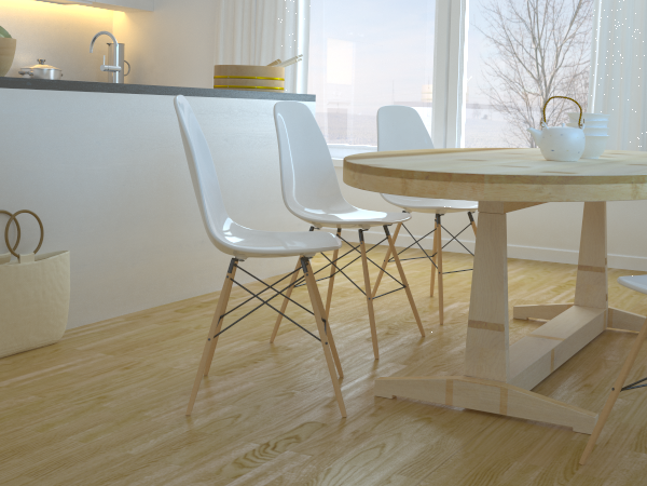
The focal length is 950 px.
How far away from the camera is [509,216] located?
19.0 ft

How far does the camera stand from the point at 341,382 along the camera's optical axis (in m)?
3.11

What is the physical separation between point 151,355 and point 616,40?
10.8 feet

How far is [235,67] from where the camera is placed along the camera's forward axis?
16.2ft

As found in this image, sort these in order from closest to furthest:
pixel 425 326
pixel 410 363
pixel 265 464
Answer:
pixel 265 464 < pixel 410 363 < pixel 425 326

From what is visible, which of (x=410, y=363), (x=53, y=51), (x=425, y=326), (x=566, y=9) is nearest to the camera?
(x=410, y=363)

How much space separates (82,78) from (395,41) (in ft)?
7.79

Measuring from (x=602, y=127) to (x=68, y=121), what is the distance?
6.47 ft

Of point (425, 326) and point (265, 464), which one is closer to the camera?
point (265, 464)

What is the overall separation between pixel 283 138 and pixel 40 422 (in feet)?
4.57

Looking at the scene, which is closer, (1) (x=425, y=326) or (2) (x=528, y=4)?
(1) (x=425, y=326)

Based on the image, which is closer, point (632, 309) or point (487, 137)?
point (632, 309)

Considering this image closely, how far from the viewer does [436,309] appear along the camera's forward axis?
4258mm

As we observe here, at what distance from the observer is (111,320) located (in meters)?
3.93

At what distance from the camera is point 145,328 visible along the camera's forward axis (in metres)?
3.80

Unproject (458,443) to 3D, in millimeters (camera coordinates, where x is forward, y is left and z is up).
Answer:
(2567, -360, -527)

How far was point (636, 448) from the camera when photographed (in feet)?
8.33

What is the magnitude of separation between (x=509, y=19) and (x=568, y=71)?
0.50m

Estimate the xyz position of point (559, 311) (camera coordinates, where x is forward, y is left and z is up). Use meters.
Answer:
(4.00, -0.99, -0.29)

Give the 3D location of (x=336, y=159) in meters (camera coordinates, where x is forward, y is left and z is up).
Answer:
(6.29, -0.09, 0.55)

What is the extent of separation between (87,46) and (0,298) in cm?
410

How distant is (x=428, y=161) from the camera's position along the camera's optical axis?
9.18ft

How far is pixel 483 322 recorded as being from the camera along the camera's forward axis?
2805mm
